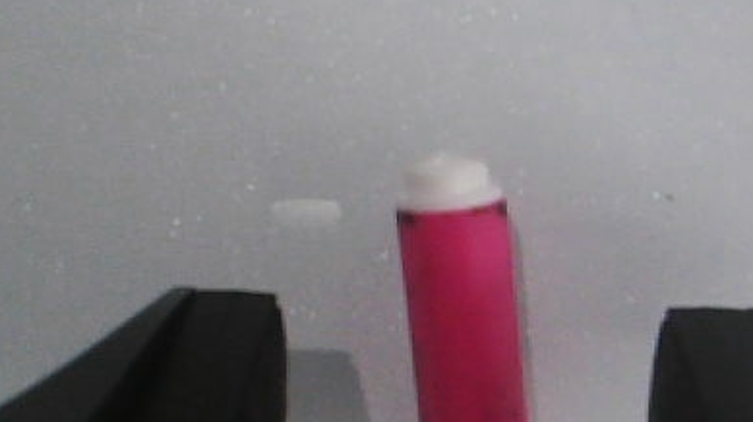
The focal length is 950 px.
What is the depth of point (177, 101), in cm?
14.1
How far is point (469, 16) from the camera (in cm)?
14.0
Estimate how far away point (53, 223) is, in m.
0.143
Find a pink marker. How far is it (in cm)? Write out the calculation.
Pixel: (451, 210)
Opposite edges: (420, 413), (526, 402)
Size in the image = √((526 - 420)² + (413 - 402)²) = 107 px
True size ≈ 1.5 cm
Depth = focal length × true size / size in the image = 950 × 1.5 / 107 = 13.3 cm
